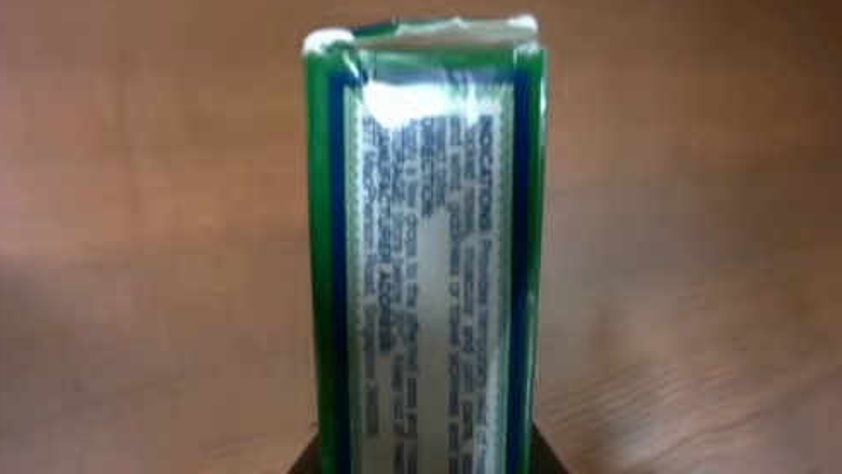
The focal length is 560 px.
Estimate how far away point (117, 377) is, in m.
0.28
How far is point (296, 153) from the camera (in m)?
0.33
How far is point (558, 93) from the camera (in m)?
0.43
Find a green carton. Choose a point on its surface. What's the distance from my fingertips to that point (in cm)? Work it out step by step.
Where the fingertips would meet: pixel (427, 445), depth ≈ 9.5 cm
Green carton: pixel (423, 266), depth ≈ 6.4 cm
Forward = object depth - fingertip depth = 6.4 - 9.5 = -3.1 cm
Right of the fingertips ≈ 0.0 cm
Down from the fingertips ≈ -3.2 cm
Straight-line distance = sqrt(forward^2 + right^2 + down^2) = sqrt((-3.1)^2 + 0.0^2 + (-3.2)^2) = 4.5 cm
